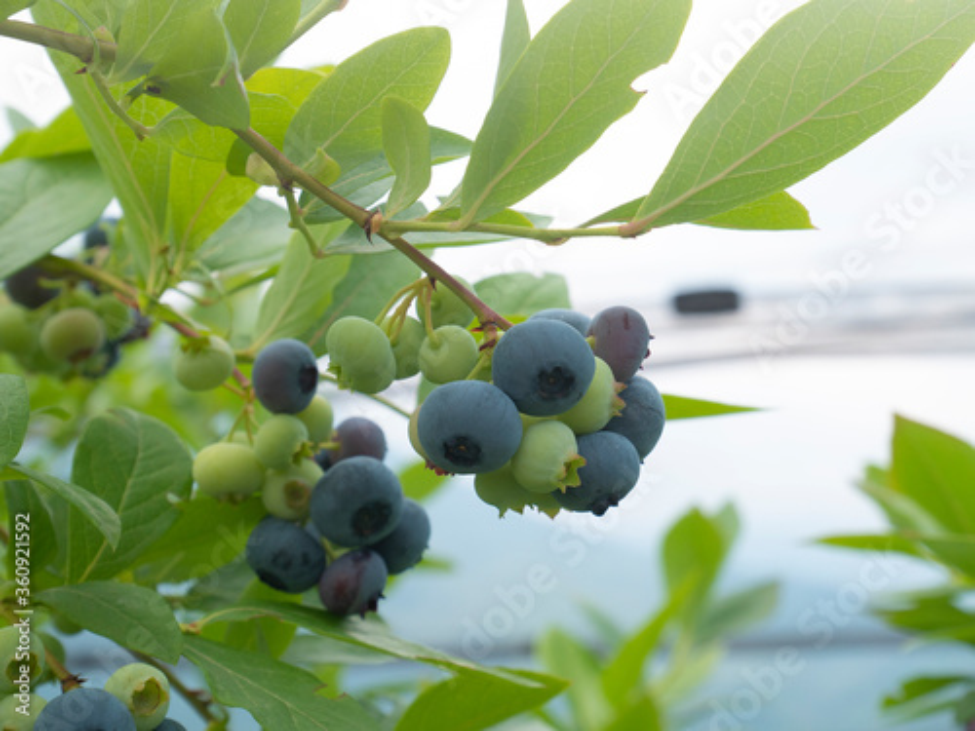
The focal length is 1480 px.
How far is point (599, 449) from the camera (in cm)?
21.7
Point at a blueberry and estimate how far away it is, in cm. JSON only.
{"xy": [468, 427], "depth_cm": 20.9}
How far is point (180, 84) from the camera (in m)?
0.210
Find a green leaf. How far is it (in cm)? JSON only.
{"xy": [125, 488], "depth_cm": 26.7}
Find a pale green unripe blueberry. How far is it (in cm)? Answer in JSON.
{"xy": [595, 402], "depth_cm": 21.8}
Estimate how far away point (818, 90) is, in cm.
21.3
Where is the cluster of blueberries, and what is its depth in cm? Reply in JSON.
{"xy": [316, 490], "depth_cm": 26.1}
